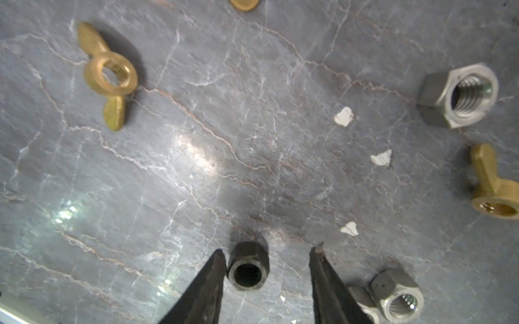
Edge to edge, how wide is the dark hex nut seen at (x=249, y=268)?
2.1 cm
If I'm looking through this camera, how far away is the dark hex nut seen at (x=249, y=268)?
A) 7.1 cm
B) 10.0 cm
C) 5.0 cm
B) 10.0 cm
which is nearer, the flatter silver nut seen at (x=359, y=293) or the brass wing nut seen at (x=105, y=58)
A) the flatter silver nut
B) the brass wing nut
B) the brass wing nut
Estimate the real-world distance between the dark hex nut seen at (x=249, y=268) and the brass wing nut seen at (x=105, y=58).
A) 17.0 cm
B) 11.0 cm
B) 11.0 cm
